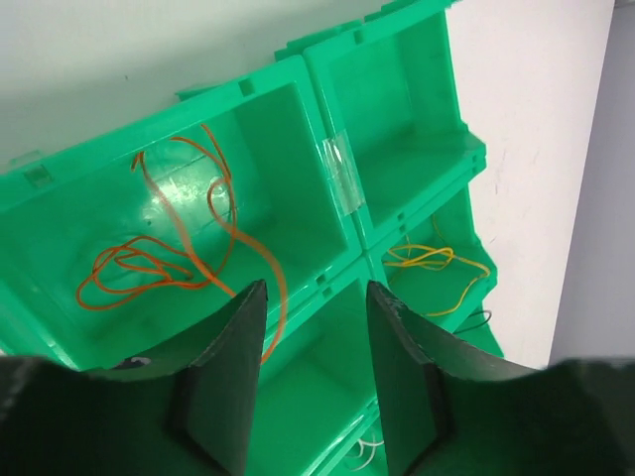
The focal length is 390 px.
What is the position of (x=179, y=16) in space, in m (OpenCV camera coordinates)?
(-0.081, -0.131, 0.222)

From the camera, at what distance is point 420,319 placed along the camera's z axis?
104 mm

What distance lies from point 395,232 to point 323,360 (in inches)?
5.08

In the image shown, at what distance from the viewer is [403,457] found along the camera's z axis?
0.09 m

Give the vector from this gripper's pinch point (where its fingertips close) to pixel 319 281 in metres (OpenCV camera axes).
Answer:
(0.002, 0.004, 0.078)

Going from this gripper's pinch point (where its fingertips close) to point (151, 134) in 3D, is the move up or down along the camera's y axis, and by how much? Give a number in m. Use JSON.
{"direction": "up", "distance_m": 0.061}

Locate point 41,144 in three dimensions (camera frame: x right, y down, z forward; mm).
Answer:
(-142, -51, 197)

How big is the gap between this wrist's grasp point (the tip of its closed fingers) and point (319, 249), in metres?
0.09

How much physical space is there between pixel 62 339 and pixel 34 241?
5.2cm

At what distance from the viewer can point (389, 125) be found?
1.107 ft

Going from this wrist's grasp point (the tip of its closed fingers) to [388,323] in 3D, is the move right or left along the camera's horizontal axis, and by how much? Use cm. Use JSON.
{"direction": "right", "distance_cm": 2.0}

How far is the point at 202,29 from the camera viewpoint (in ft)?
0.76

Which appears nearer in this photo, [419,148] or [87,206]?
[87,206]

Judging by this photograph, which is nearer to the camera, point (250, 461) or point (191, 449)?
point (191, 449)

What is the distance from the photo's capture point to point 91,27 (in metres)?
0.20

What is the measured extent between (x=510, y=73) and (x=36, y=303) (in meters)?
0.50

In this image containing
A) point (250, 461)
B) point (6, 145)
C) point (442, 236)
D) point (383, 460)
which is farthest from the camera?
point (442, 236)

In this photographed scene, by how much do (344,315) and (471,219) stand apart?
0.566ft

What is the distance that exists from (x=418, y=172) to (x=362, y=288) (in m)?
0.10

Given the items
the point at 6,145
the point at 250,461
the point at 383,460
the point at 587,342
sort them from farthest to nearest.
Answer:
the point at 587,342 → the point at 383,460 → the point at 250,461 → the point at 6,145

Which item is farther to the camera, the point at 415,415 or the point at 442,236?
the point at 442,236

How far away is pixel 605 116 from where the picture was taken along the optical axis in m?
0.65

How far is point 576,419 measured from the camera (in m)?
0.03

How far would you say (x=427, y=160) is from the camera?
0.31 meters

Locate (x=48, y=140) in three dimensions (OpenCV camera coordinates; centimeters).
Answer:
(-14.0, -5.4, 19.8)

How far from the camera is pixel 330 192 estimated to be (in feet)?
0.72

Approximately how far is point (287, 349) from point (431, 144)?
0.691ft
